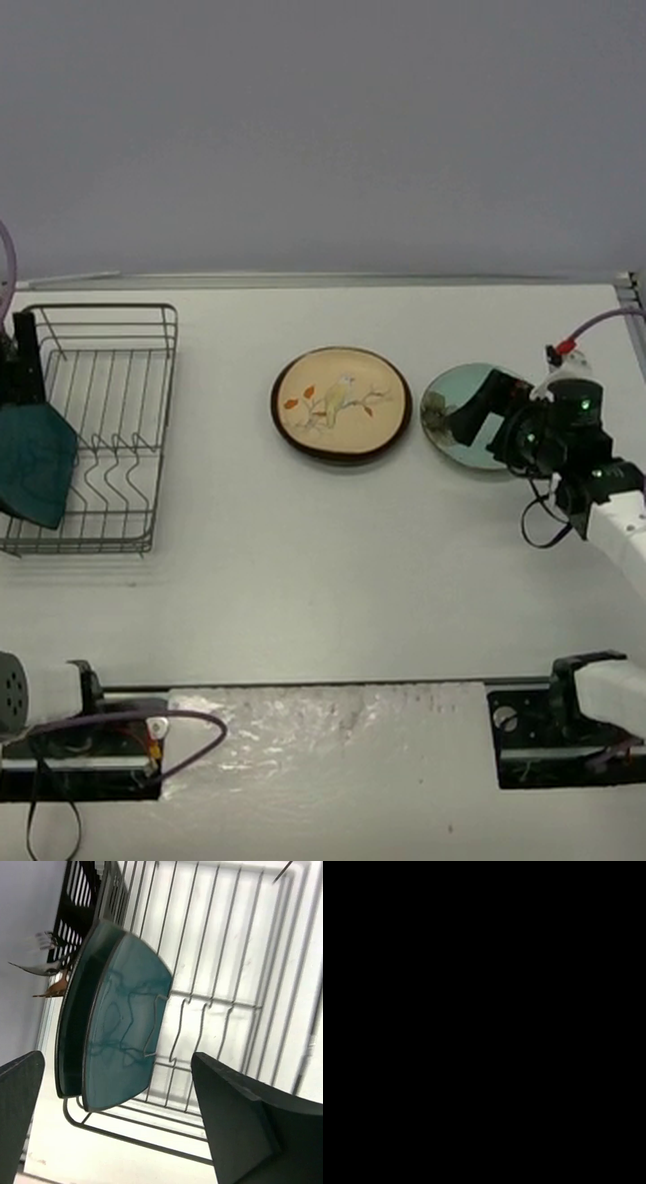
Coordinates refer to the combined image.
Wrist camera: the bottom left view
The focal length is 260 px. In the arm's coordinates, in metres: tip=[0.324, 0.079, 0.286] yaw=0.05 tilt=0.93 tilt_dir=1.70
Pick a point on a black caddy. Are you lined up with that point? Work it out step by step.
Black caddy: at (77, 901)
Where the gripper would land if lowered vertically: (137, 1046)
Offset right in the image ≈ -0.070 m
Offset up in the image ≈ 0.171 m
Image right, in the arm's axes = (cos(yaw), sin(yaw)) = (cos(0.05), sin(0.05)) = (0.999, 0.050)
Image up, in the arm's axes = (-sin(yaw), cos(yaw)) = (-0.050, 0.999)
Move = offset right · image right + offset up · image up = -0.070 · (0.999, 0.050) + 0.171 · (-0.050, 0.999) = (-0.078, 0.167) m
Target = tip + move = (0.324, 0.079) + (-0.078, 0.167) = (0.246, 0.246) m
Distance to move = √((-0.078)² + 0.167²) = 0.184 m
Lined up (within 0.02 m)? 0.184 ≥ 0.02, so no
